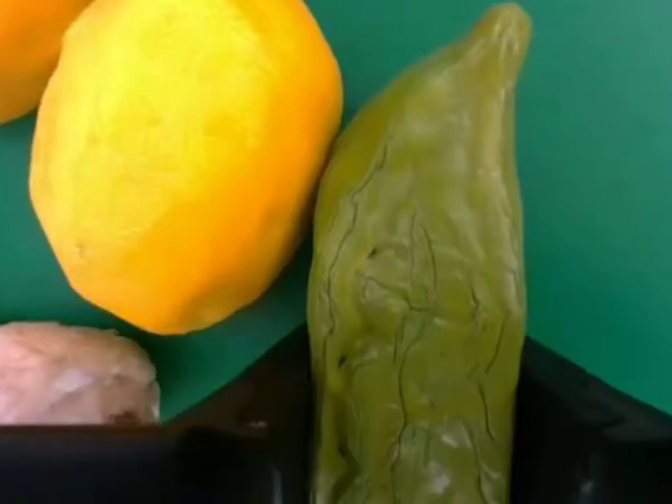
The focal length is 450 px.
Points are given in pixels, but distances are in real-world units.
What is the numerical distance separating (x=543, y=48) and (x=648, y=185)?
0.141ft

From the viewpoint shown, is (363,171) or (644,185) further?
(644,185)

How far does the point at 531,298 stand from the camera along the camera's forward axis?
0.112 metres

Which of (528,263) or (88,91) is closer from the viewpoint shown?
(88,91)

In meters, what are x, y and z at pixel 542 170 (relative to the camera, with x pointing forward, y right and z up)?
(0.110, 0.052, 0.020)

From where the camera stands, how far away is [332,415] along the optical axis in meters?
0.075

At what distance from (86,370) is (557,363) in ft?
0.292

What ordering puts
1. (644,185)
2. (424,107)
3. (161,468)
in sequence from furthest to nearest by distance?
(644,185) > (424,107) > (161,468)

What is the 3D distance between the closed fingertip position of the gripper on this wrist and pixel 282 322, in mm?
32

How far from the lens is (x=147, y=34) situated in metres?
0.071

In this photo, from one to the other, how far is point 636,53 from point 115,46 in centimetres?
11.4

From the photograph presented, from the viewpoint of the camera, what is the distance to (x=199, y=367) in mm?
121

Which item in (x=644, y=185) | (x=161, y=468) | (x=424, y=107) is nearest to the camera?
(x=161, y=468)

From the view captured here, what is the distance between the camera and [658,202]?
0.108 meters

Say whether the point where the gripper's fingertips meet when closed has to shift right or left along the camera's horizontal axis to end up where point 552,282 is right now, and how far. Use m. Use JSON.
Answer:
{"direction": "right", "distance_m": 0.038}

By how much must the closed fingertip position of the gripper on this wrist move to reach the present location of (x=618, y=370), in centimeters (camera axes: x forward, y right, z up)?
(0.3, 5.6, -1.1)

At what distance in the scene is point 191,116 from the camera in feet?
0.235

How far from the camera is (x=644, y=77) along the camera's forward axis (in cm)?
10.6

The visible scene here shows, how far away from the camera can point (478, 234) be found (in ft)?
0.230

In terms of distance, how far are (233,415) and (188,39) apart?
56mm

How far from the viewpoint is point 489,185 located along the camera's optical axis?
0.070 meters

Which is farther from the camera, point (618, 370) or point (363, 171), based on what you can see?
point (618, 370)

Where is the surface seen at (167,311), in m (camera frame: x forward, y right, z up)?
(0.083, -0.030, -0.011)

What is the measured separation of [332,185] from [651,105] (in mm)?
87

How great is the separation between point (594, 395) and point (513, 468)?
2.7 cm

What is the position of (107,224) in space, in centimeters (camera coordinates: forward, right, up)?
(7.4, -3.6, 0.4)
